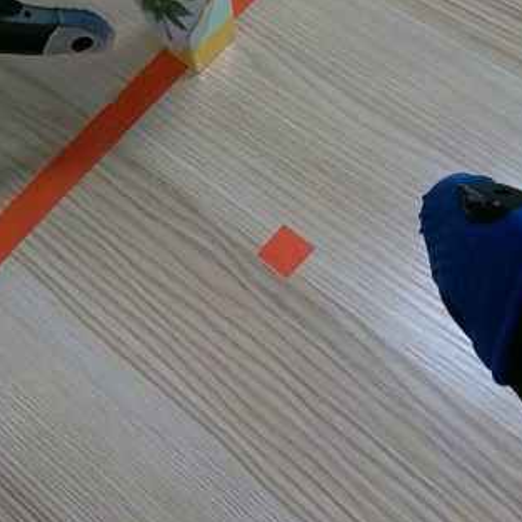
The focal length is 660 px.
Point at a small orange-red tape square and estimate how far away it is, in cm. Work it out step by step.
Location: (284, 249)
Edge pixels: (270, 267), (299, 235)
Size in the image = √((299 − 270)² + (267 − 235)²) = 43 px
Actual size ≈ 2.1 cm
Distance = focal length × actual size ÷ size in the image = 660 × 2.1 ÷ 43 = 32.2 cm
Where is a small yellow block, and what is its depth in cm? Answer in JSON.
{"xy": [210, 29], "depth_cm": 34.0}
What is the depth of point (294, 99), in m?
0.350
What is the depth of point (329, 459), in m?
0.278
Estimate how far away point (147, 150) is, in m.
0.345
